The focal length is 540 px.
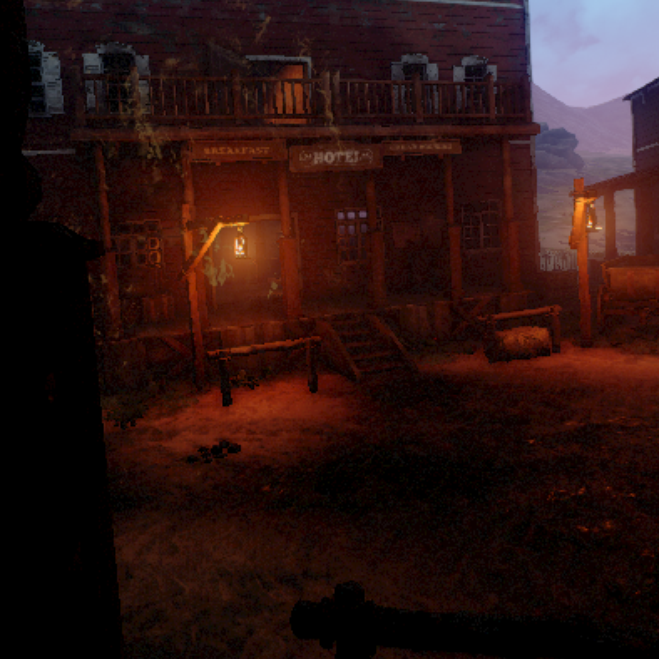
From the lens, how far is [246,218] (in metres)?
8.36

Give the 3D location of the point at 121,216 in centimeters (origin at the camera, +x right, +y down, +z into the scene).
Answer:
(-495, -268, 1204)

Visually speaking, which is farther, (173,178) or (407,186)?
(407,186)

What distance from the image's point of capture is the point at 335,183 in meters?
14.1

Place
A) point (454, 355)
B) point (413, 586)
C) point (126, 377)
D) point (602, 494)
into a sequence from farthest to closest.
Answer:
point (454, 355), point (126, 377), point (602, 494), point (413, 586)

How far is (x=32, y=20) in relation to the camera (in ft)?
35.0

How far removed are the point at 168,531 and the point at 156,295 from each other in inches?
295

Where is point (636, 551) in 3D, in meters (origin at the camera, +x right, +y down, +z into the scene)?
(2.35, 1.69, 4.66)

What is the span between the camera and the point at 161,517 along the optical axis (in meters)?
5.31

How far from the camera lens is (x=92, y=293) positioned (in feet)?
39.5

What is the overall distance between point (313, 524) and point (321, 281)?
383 inches

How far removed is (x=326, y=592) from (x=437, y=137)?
9.84 meters

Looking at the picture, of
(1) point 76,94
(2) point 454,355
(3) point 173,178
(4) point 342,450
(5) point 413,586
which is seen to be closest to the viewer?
(5) point 413,586

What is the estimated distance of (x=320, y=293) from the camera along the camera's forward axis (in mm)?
14373

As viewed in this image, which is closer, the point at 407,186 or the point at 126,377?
the point at 126,377

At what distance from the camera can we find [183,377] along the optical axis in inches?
415

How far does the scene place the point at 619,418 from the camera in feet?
24.8

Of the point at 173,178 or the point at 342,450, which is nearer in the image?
the point at 342,450

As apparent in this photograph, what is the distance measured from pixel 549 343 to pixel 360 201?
5849 mm

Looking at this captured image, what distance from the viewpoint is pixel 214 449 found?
6821 mm

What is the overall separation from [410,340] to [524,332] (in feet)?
7.26

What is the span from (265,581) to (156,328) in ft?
24.2

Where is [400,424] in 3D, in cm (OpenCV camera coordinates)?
(93, 126, 766)
